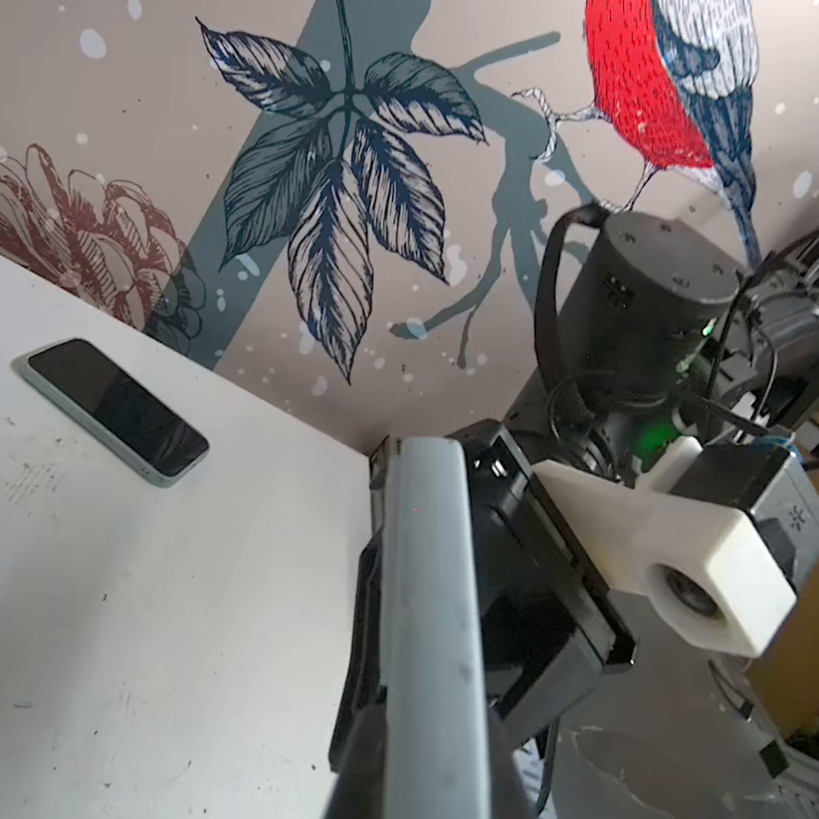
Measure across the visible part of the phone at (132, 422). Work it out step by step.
Physical size ~ 14.8 cm
Endpoints: (43, 349), (188, 468)
Apparent size = sqrt((188 - 43)**2 + (468 - 349)**2) = 188 px
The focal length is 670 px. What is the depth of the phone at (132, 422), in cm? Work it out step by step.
Distance from the camera = focal length * physical size / apparent size = 670 * 14.8 / 188 = 52.7 cm
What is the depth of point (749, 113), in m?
0.691
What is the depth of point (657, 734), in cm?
68.8
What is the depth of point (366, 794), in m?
0.074
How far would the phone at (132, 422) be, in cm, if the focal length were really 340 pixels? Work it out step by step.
Distance from the camera = focal length * physical size / apparent size = 340 * 14.8 / 188 = 26.8 cm
